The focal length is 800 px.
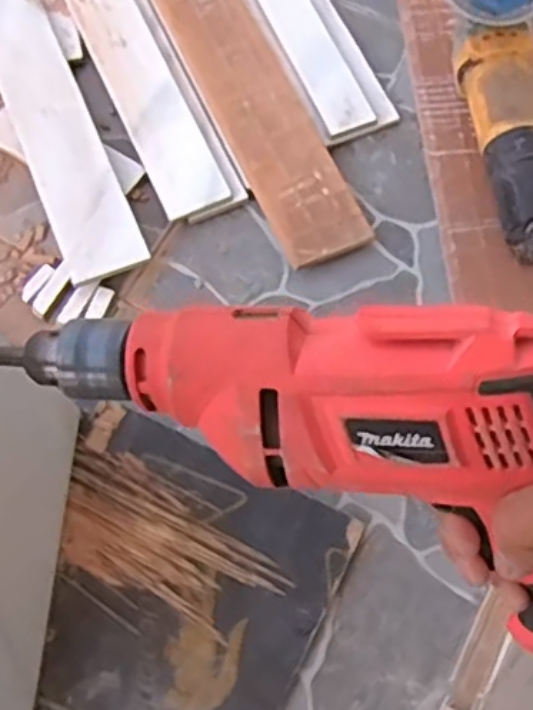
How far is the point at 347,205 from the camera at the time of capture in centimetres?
72.0

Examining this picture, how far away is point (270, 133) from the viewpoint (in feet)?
2.49

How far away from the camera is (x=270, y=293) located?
2.349 ft

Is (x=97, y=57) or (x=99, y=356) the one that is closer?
(x=99, y=356)

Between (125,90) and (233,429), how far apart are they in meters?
0.58

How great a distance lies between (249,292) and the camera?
71.5 centimetres

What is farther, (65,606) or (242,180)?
(242,180)

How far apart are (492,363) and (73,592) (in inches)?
17.43

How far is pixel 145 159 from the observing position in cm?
76.0

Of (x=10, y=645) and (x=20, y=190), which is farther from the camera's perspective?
(x=20, y=190)

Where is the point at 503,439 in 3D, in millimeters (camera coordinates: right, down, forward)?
(86, 31, 285)

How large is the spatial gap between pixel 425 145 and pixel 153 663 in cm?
52.0

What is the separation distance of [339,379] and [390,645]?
0.37 metres

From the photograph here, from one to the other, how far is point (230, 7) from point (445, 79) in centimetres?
22.9

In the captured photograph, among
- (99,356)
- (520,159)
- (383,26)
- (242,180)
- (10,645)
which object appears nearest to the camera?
(99,356)

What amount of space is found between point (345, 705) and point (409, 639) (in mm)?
68

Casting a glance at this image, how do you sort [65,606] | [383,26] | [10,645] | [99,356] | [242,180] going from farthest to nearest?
[383,26]
[242,180]
[65,606]
[10,645]
[99,356]

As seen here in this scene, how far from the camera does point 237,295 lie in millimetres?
717

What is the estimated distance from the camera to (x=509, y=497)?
0.29m

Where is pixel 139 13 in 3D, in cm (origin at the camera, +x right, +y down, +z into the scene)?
(-12.6, -34.0, 82.8)

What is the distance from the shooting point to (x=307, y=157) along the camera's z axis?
2.450 ft

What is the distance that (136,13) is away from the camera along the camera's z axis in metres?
0.83

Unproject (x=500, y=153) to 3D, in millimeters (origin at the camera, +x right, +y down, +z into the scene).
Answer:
(202, -173, 689)
